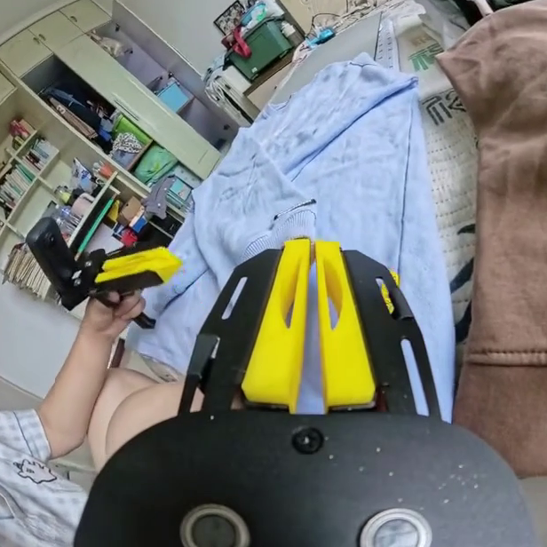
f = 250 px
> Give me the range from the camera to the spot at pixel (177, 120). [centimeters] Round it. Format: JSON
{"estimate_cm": 237}
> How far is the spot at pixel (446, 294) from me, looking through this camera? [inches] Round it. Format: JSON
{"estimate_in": 5}
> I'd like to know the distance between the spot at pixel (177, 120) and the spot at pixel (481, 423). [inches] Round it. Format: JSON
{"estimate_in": 123}
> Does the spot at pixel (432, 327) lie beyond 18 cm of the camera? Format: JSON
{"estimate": false}
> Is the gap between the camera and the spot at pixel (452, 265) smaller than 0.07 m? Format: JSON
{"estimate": false}
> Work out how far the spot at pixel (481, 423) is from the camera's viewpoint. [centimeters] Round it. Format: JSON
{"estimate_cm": 9}
